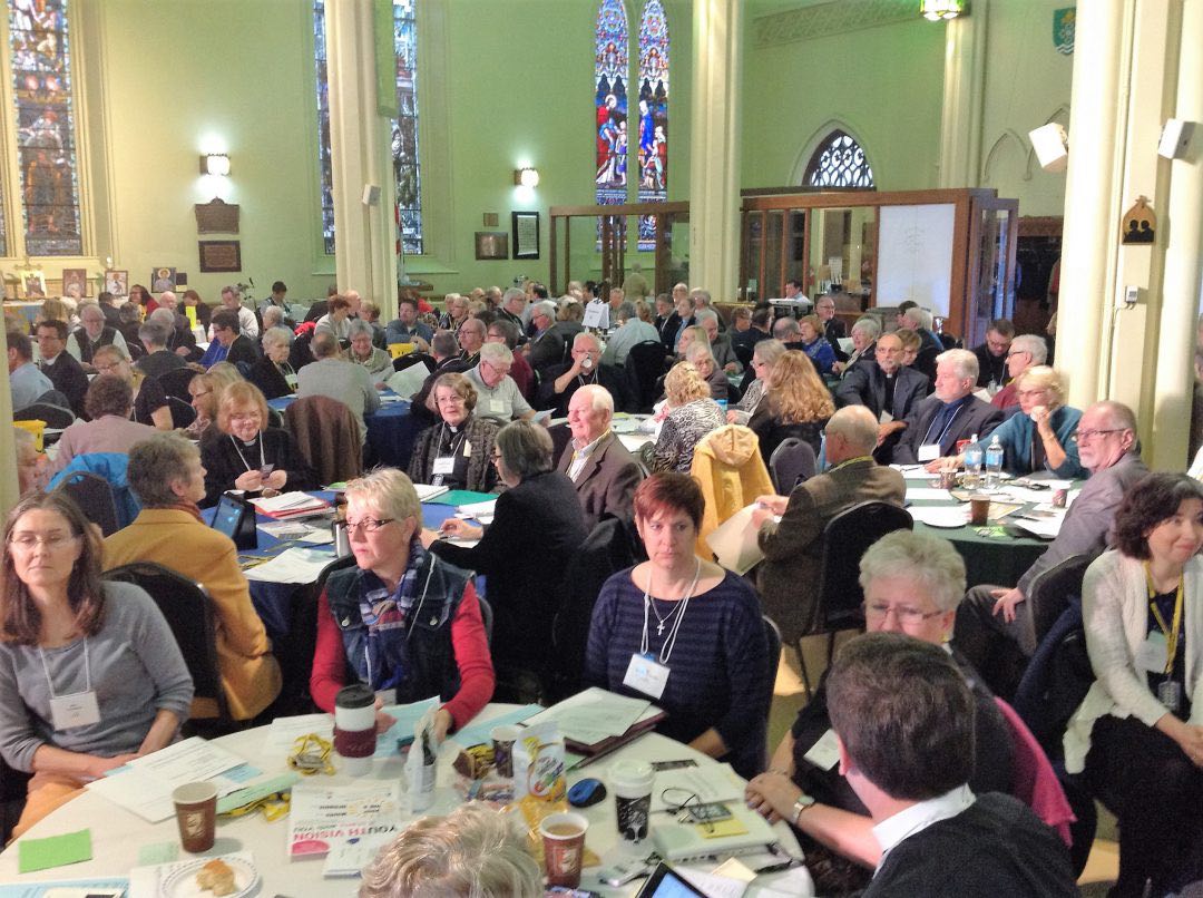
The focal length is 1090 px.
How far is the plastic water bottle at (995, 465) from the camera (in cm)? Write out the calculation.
Edges: (993, 434), (990, 488)
True size ~ 27.4 cm
Apparent size = sqrt((993 - 990)**2 + (488 - 434)**2) = 54 px
Distance from the camera = focal length * true size / apparent size = 1090 * 27.4 / 54 = 553.1 cm
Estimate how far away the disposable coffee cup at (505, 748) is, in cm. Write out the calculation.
Edges: (505, 726), (501, 777)
True size ~ 11.4 cm
Apparent size = sqrt((505 - 501)**2 + (777 - 726)**2) = 51 px
Distance from the camera = focal length * true size / apparent size = 1090 * 11.4 / 51 = 243.6 cm
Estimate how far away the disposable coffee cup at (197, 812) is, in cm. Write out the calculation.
Edges: (192, 782), (202, 853)
True size ~ 13.9 cm
Apparent size = sqrt((202 - 192)**2 + (853 - 782)**2) = 72 px
Distance from the camera = focal length * true size / apparent size = 1090 * 13.9 / 72 = 210.4 cm
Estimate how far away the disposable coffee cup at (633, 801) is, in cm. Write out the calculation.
Edges: (634, 759), (626, 842)
True size ~ 16.5 cm
Apparent size = sqrt((634 - 626)**2 + (842 - 759)**2) = 83 px
Distance from the camera = focal length * true size / apparent size = 1090 * 16.5 / 83 = 216.7 cm
